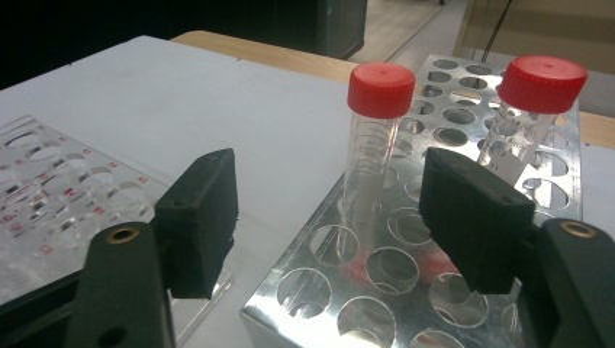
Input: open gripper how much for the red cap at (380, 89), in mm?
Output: 20 millimeters
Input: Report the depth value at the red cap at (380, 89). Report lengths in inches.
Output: 3.8 inches
